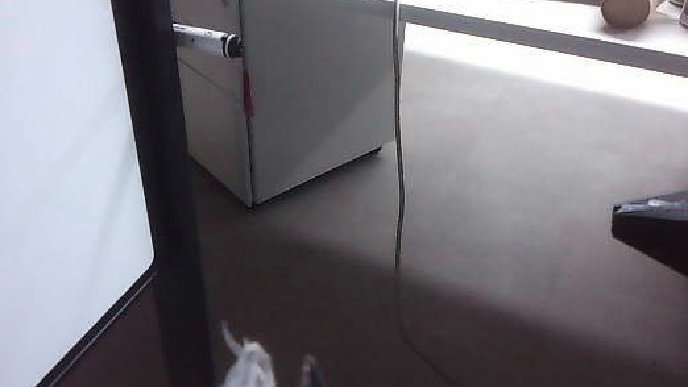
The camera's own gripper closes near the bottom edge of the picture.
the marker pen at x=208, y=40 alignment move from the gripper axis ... 82 mm left, then 54 mm down
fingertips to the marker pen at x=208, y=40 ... 331 mm
